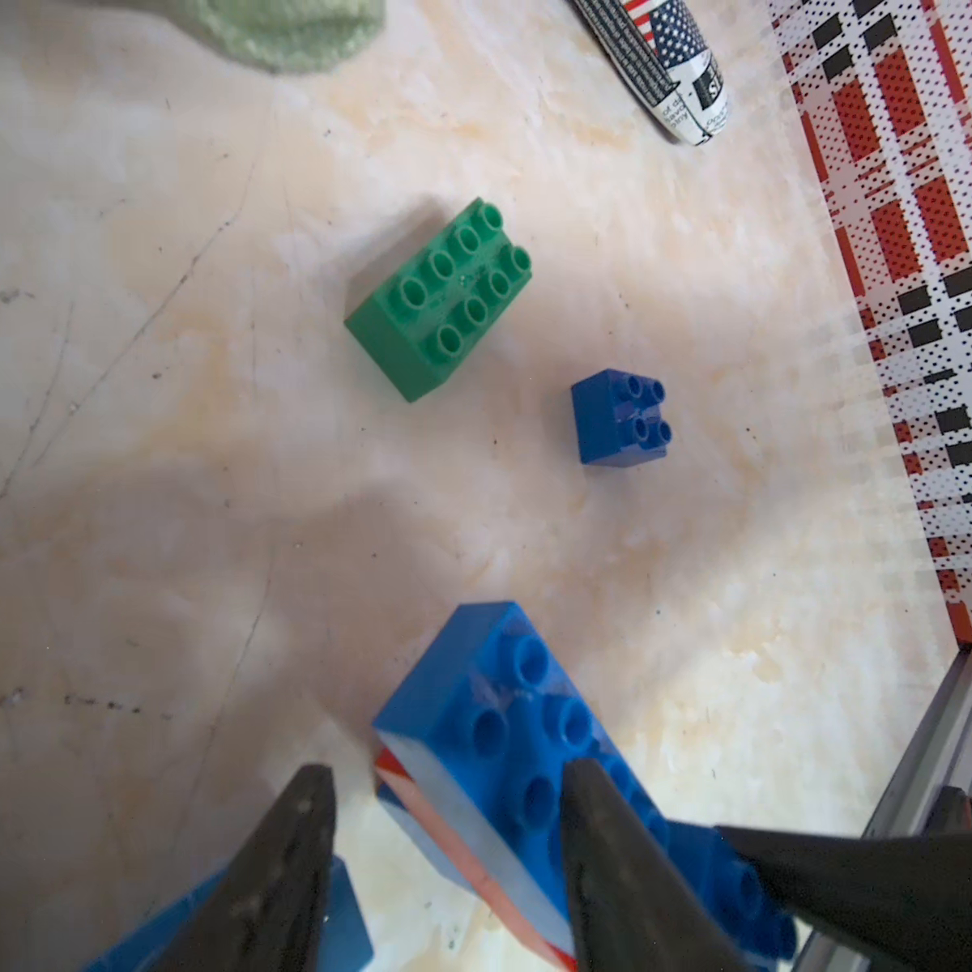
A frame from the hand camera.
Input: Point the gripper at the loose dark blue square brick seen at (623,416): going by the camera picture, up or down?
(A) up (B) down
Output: A
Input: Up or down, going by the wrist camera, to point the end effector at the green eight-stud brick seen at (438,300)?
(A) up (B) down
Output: A
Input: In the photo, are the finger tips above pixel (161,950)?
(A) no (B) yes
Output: B
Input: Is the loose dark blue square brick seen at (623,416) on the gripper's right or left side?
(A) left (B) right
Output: B
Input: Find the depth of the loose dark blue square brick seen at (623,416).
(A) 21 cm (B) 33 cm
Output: A
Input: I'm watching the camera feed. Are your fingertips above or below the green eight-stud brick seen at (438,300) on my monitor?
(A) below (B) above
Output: A
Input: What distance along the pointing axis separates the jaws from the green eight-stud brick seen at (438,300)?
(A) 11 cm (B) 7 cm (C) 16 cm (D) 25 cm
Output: A
